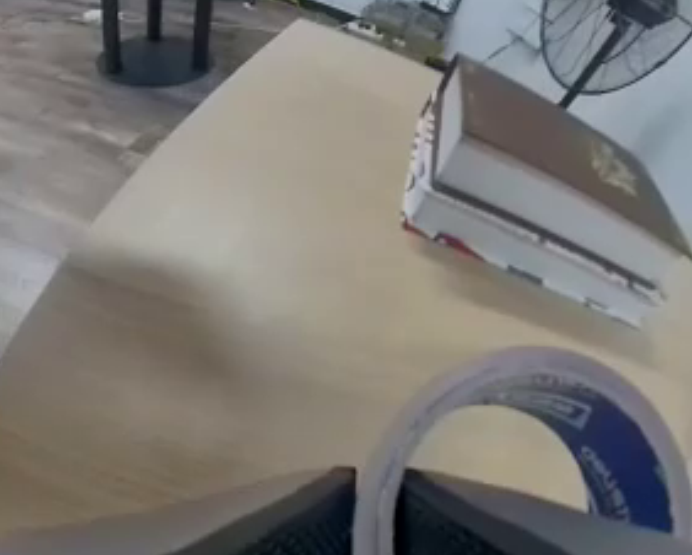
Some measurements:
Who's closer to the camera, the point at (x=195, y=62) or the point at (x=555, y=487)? the point at (x=555, y=487)
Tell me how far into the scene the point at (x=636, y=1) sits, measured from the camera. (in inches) 30 inches
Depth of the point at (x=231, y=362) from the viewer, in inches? 7 inches
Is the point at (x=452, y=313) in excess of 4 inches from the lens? yes
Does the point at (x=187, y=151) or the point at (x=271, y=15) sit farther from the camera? the point at (x=271, y=15)
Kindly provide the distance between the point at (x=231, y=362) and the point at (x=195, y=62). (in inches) 71 inches
